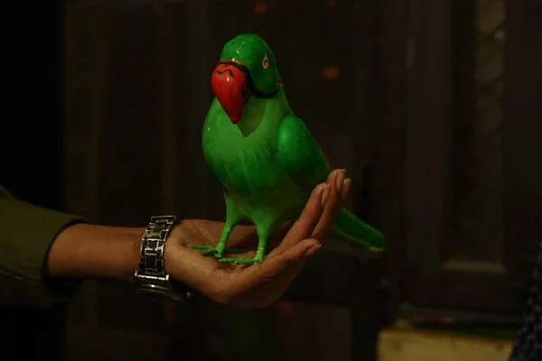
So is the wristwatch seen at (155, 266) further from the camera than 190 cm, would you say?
no
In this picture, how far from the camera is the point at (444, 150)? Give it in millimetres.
1145 mm
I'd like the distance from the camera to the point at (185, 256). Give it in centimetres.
88.7 cm
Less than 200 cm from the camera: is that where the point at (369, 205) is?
yes
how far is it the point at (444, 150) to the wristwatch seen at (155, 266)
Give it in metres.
0.405 m
